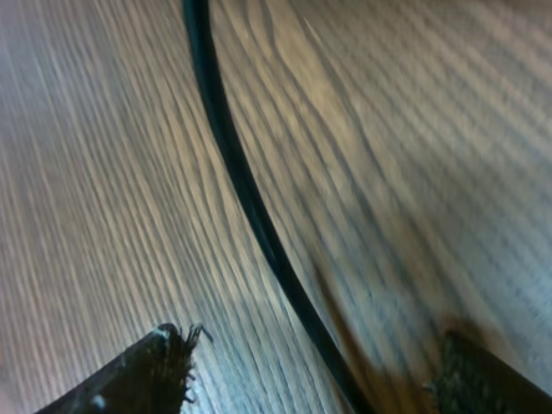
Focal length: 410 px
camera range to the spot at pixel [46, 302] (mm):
164
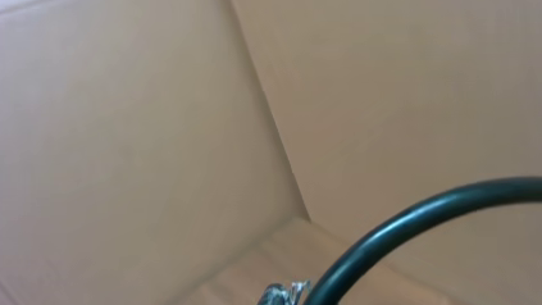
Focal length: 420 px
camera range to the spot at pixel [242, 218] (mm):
1053
